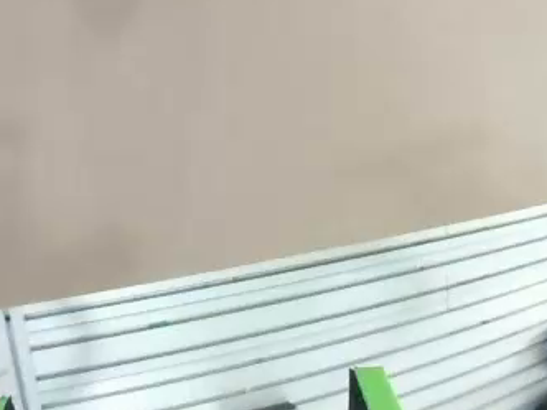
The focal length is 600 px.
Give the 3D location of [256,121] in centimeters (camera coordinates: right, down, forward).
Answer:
(-1.2, -6.0, 42.7)

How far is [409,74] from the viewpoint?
478 mm

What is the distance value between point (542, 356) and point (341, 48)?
582 mm

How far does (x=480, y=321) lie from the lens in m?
0.725

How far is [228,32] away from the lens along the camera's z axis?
412 millimetres

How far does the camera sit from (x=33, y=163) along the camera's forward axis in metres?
0.367

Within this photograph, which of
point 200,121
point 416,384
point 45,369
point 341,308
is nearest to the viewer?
point 200,121

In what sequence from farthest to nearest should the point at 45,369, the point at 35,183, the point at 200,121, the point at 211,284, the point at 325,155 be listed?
1. the point at 211,284
2. the point at 45,369
3. the point at 325,155
4. the point at 200,121
5. the point at 35,183

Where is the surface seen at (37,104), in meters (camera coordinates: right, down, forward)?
(-0.152, -0.067, 0.364)

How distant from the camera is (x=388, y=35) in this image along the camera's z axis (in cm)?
46.6

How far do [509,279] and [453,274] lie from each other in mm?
102

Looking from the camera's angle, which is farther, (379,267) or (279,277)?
(379,267)

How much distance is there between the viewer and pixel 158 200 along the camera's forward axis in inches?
15.89

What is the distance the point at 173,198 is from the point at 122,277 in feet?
0.213

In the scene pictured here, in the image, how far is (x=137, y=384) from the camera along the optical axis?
55.3 cm

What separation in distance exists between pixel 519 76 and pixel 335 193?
0.232 meters

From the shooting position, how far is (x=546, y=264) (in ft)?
2.515

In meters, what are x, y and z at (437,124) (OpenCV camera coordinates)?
(0.140, -0.068, 0.494)

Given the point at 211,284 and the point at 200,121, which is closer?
the point at 200,121

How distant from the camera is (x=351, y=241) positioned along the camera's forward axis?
47.0 centimetres

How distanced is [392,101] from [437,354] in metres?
0.363

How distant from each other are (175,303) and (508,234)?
1.418 feet
